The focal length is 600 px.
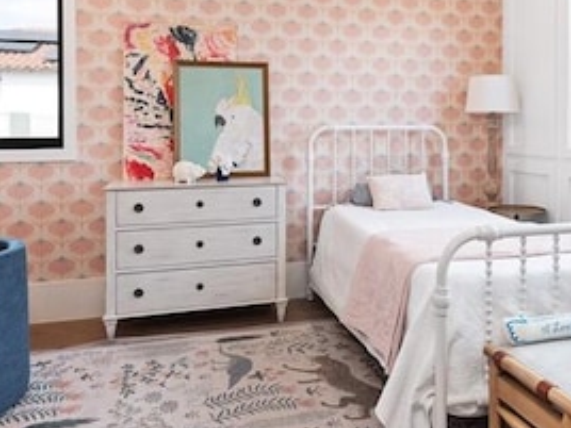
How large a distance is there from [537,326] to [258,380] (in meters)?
1.42

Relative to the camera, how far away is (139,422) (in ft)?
8.72

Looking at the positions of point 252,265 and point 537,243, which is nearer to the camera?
point 537,243

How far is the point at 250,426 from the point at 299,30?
8.48 ft

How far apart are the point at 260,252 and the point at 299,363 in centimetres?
78

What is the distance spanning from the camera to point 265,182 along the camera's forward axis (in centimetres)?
367

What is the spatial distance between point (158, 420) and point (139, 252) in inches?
44.2

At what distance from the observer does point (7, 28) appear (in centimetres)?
374

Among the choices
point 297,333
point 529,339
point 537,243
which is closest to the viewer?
point 529,339

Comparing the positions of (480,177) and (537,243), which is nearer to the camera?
(537,243)

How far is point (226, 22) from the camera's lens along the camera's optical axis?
3920mm

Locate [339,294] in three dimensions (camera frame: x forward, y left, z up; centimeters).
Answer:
(341, -32, -44)

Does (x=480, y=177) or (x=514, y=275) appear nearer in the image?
(x=514, y=275)

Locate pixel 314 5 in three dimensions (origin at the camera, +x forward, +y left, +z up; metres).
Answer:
(4.02, -0.21, 1.47)

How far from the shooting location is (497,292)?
2.25 metres

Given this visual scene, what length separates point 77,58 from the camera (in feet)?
12.3

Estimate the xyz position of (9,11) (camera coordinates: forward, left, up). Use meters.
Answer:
(3.73, 1.69, 1.27)

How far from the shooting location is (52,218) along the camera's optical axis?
3889 mm

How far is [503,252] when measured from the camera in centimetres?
253

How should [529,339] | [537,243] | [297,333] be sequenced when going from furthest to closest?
[297,333] > [537,243] > [529,339]

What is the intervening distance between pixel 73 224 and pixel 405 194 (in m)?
2.11

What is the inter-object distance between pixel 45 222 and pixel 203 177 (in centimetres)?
99

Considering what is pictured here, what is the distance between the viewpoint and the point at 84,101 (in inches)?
150
